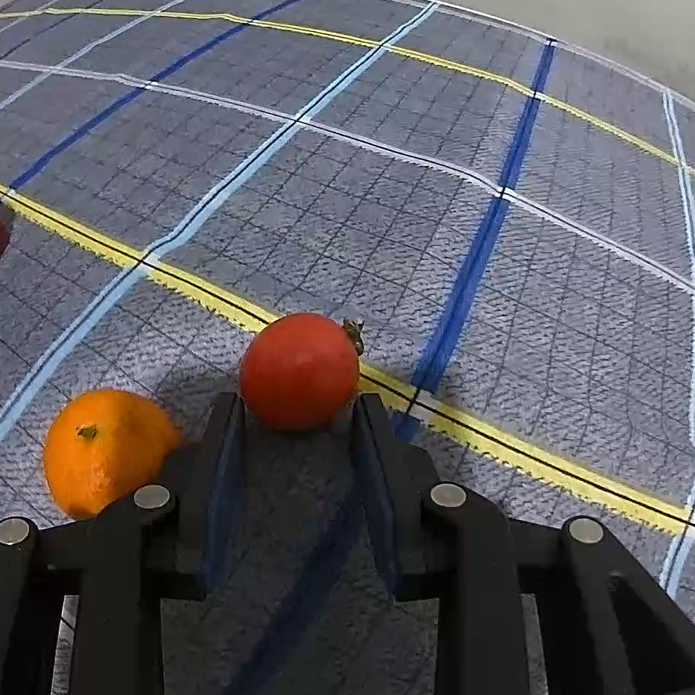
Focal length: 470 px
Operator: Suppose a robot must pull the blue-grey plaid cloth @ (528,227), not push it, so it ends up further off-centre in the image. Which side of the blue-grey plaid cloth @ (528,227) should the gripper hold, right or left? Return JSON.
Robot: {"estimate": "right"}
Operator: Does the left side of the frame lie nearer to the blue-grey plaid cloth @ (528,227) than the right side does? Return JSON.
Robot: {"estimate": "no"}
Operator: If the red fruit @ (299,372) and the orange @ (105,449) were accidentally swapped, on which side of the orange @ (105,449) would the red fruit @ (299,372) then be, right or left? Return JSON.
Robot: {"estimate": "left"}
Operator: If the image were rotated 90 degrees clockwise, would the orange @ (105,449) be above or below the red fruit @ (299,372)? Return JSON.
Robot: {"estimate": "above"}
